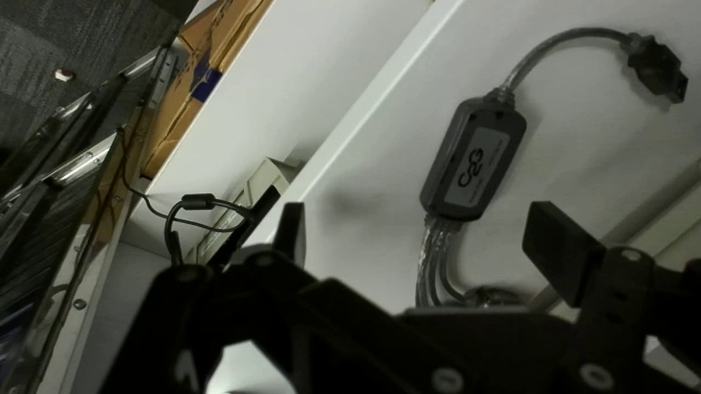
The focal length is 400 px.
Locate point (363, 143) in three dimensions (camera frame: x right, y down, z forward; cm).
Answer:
(0.5, -2.4, 17.5)

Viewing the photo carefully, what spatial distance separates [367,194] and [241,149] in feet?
1.14

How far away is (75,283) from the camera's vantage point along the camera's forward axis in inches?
15.59

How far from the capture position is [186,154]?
0.48m

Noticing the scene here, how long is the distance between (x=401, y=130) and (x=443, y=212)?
0.134ft

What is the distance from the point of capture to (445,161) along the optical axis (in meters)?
0.17

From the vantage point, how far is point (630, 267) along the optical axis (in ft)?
0.34

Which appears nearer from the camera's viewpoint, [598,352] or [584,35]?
[598,352]

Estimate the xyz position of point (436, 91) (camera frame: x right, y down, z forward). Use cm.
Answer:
(3.6, -4.5, 17.0)

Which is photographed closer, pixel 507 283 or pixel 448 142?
pixel 448 142

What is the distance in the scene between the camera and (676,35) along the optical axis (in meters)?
0.17

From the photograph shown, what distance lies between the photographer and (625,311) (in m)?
0.09

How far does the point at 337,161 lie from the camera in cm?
17.7

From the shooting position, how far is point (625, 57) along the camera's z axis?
0.570 feet

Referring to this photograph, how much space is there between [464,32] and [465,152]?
48 millimetres

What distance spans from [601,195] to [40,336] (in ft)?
1.42

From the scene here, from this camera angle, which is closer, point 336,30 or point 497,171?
point 497,171

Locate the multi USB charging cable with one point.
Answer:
(473, 158)
